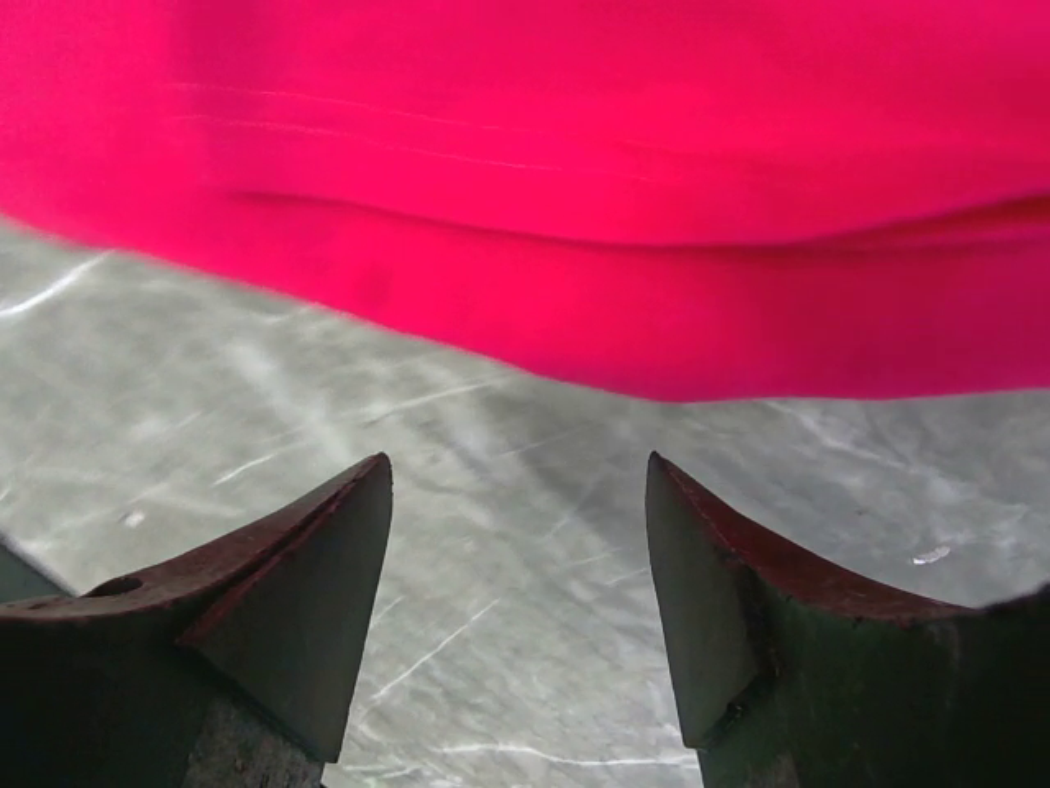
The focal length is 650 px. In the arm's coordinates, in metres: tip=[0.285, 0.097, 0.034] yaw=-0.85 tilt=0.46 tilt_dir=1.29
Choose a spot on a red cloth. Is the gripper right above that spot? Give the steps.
Red cloth: pixel (643, 197)
Where the gripper would land: (543, 416)
Offset right in the image ≈ 0.022 m
Offset up in the image ≈ 0.059 m
Image right, in the arm's axes = (cos(yaw), sin(yaw)) = (cos(-0.85), sin(-0.85)) = (0.660, -0.751)
Image up, in the arm's axes = (-sin(yaw), cos(yaw)) = (0.751, 0.660)
Move = offset right × image right + offset up × image up = 0.022 × (0.660, -0.751) + 0.059 × (0.751, 0.660) = (0.059, 0.022) m
New position = tip + move = (0.285, 0.097) + (0.059, 0.022) = (0.344, 0.119) m
Length of the move = √(0.059² + 0.022²) = 0.063 m
Lined up (within 0.02 m)? 0.063 ≥ 0.02, so no
